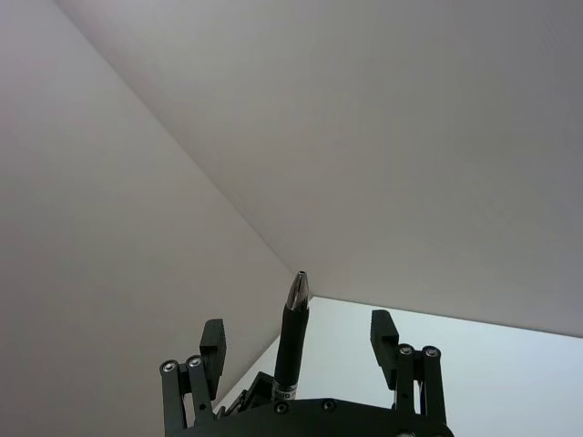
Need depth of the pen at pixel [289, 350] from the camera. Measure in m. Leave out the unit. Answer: 0.160
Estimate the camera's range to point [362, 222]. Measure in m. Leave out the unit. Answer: 0.497
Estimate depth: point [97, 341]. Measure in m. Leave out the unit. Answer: 0.681
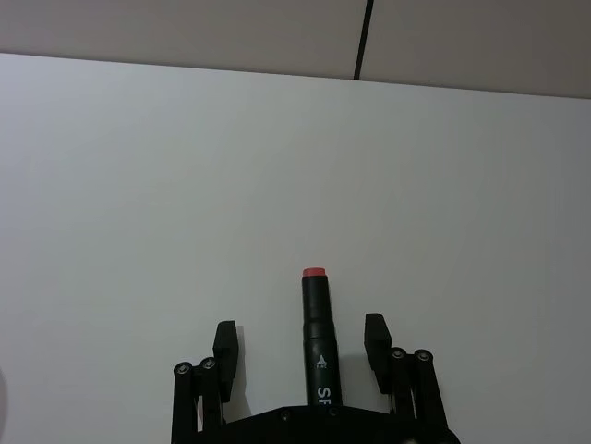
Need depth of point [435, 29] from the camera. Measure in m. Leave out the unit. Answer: 0.246
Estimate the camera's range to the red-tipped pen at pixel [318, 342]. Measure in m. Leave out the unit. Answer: 0.155
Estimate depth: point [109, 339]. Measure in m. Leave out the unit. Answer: 0.189
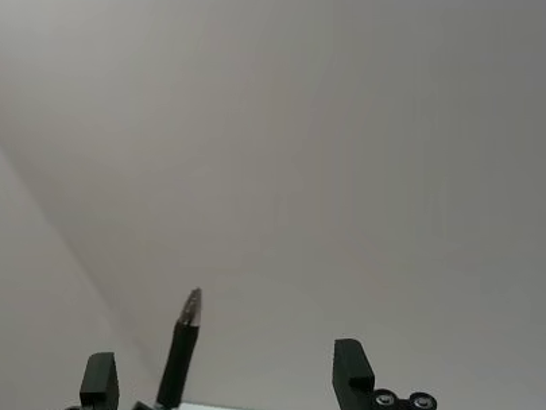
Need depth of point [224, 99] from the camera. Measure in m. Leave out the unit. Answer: 0.452
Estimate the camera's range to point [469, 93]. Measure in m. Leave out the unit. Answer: 0.328
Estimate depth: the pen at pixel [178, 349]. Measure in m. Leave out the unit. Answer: 0.236
